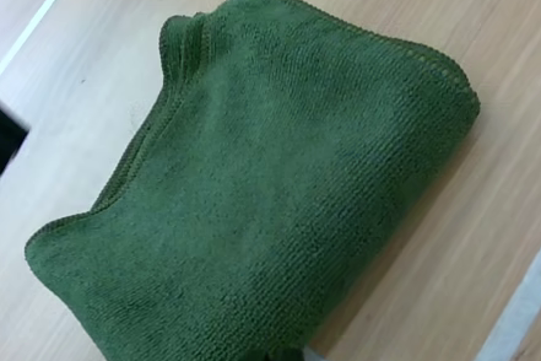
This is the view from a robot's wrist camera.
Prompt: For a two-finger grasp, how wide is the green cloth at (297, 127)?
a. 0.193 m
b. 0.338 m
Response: a.

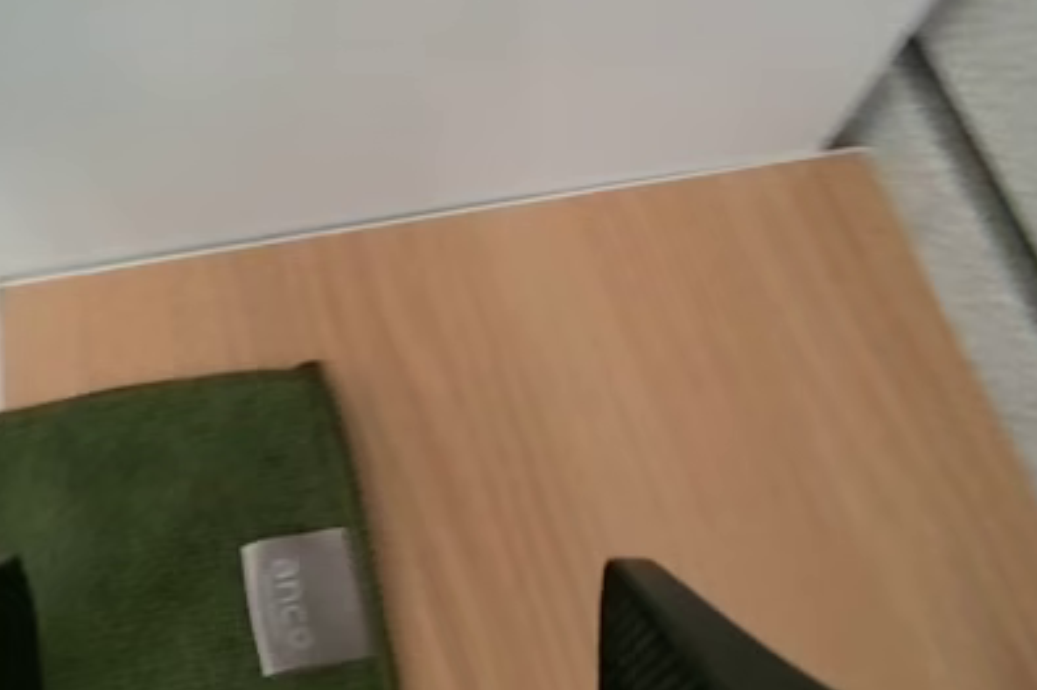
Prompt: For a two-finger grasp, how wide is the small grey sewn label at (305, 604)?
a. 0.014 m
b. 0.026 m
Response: b.

